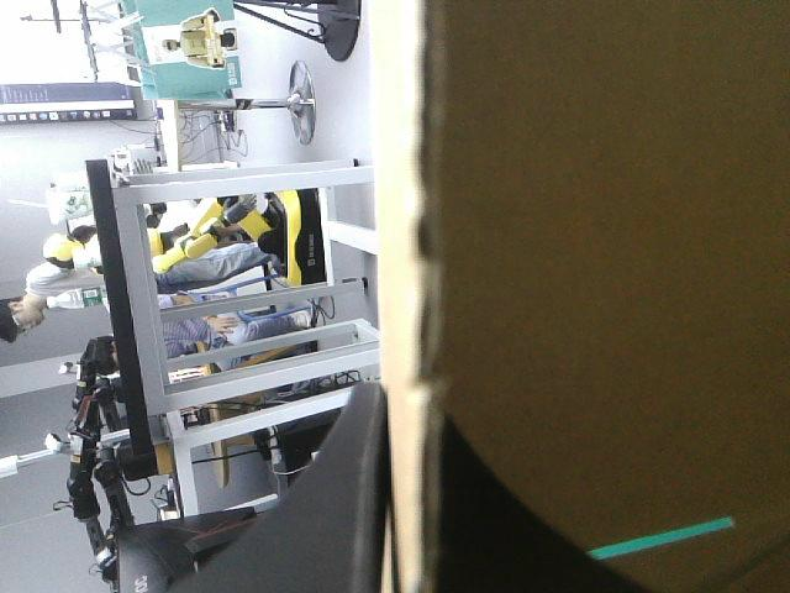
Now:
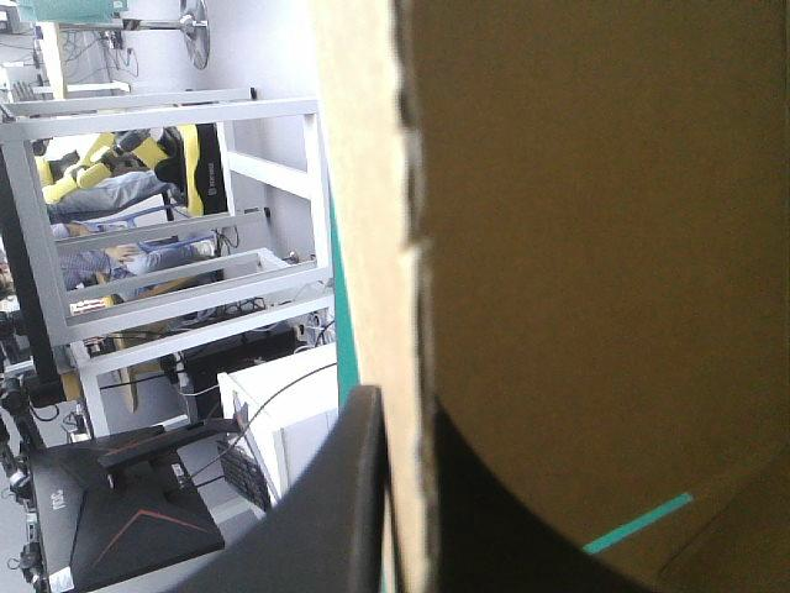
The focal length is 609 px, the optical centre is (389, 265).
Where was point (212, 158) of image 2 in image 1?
[313, 229]
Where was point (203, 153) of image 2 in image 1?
[304, 224]
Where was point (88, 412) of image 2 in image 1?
[179, 487]
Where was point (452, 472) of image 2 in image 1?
on the gripper
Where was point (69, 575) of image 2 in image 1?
out of view
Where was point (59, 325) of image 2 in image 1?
[157, 393]
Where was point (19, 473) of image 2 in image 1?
[106, 552]
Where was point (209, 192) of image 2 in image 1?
[308, 262]
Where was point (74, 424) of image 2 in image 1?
[165, 499]
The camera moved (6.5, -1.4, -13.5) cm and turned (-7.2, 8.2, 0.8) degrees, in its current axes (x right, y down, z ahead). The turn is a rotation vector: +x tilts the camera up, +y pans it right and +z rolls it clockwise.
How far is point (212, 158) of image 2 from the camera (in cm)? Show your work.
In image 1: (313, 229)
Lens distortion: small
Without the rotation = (313, 229) rotated by (7.2, -8.2, -0.8) degrees = (219, 151)
Disparity in x = 219 − 212 = 7 px, too small to triangulate
Estimated depth ≈ 315.4 cm
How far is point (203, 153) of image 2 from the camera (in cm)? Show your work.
In image 1: (304, 224)
Lens distortion: small
Without the rotation = (304, 224) rotated by (7.2, -8.2, -0.8) degrees = (209, 145)
Disparity in y = 145 − 153 = -8 px, too small to triangulate
Estimated depth ≈ 314.5 cm
